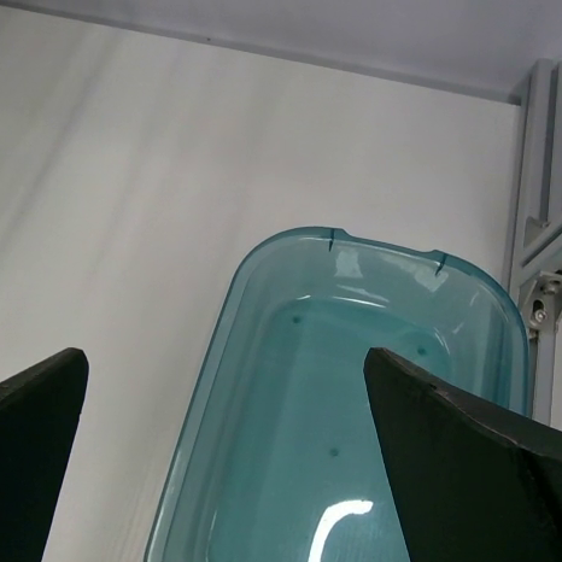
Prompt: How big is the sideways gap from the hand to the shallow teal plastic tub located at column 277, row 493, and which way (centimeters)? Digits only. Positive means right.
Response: 4.1

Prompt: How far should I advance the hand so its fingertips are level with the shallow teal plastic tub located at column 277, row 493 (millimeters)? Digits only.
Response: 53

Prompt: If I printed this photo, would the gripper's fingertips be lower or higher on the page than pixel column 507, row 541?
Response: higher

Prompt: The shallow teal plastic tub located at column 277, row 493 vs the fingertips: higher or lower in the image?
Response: lower

